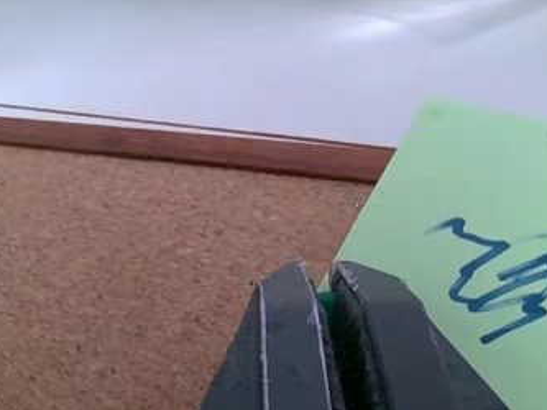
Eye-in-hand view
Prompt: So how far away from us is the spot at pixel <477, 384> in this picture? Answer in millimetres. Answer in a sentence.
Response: In camera coordinates, the spot at pixel <477, 384> has a depth of 67 millimetres.

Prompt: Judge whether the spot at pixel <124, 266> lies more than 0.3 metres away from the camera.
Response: No.

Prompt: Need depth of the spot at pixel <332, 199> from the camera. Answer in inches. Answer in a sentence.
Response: Along the camera's viewing axis, the spot at pixel <332, 199> is 8.4 inches out.

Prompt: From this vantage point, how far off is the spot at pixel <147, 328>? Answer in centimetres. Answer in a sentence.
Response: In this image, the depth of the spot at pixel <147, 328> is roughly 17.0 centimetres.

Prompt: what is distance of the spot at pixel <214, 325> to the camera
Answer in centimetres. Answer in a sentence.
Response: From the lens, the spot at pixel <214, 325> is about 17.0 centimetres away.

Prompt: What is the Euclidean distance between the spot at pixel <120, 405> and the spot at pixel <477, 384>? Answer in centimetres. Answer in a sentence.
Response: A string stretched from the spot at pixel <120, 405> to the spot at pixel <477, 384> would measure 10.6 centimetres.

